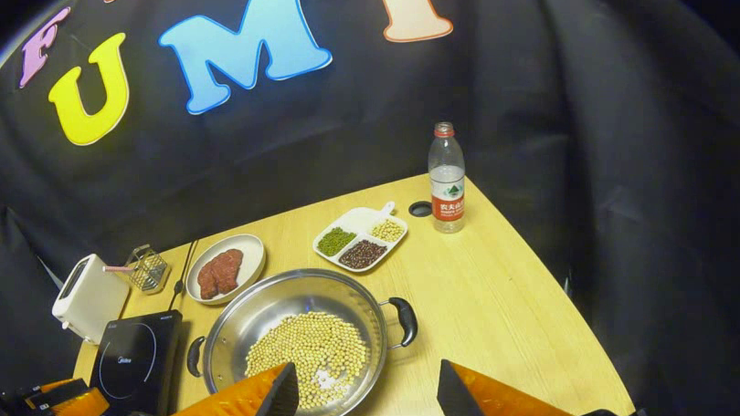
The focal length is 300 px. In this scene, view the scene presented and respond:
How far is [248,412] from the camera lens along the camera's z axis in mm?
76

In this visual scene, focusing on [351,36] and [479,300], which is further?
[351,36]

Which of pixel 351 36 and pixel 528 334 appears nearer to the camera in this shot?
pixel 528 334

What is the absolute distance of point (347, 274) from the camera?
1.653ft

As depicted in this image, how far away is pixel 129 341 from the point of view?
366 mm

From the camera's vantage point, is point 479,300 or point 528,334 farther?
point 479,300

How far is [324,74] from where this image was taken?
0.59 meters

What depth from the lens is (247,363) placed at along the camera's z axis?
0.36 m

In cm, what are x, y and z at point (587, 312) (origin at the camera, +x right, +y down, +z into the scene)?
(64.1, 31.6, 63.0)

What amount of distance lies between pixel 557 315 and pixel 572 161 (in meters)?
0.52

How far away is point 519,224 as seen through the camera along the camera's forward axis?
32.61 inches

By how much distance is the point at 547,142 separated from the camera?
0.67 m

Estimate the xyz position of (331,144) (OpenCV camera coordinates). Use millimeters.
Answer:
(-92, -175, 689)

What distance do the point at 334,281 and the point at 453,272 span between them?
0.19 m

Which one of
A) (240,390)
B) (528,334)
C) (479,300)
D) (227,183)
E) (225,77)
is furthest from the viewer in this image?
(227,183)

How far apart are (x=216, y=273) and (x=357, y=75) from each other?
58.2 centimetres

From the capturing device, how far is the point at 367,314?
0.37 meters

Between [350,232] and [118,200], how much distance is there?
0.71m

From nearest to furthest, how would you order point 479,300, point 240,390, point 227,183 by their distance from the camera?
point 240,390, point 479,300, point 227,183

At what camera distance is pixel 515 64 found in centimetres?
58.3

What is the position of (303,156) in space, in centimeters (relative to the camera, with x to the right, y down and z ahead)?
(-15.9, -14.5, 69.4)

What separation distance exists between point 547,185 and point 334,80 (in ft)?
2.13

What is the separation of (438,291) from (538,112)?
0.59 metres
